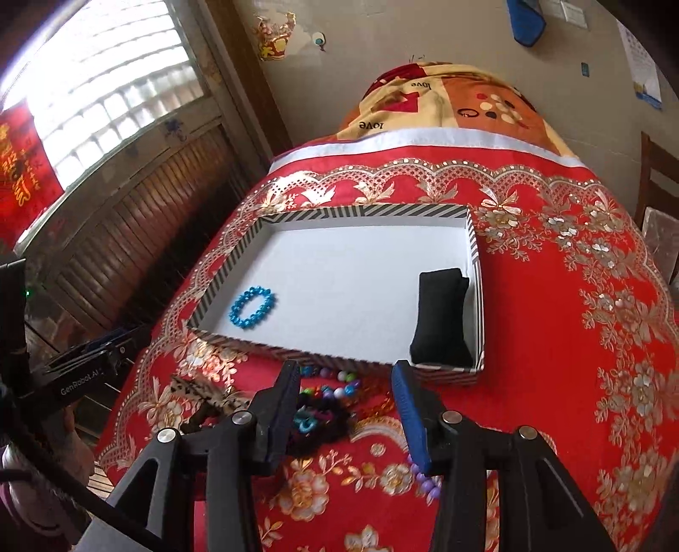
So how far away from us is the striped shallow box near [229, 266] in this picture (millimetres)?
362
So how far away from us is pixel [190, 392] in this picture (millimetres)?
243
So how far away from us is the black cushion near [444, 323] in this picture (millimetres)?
212
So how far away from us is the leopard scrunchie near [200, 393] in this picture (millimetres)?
236
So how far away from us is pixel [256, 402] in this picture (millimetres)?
87
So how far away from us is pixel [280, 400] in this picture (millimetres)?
88
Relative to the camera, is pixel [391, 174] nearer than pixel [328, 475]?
no
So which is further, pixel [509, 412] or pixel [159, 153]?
pixel [159, 153]
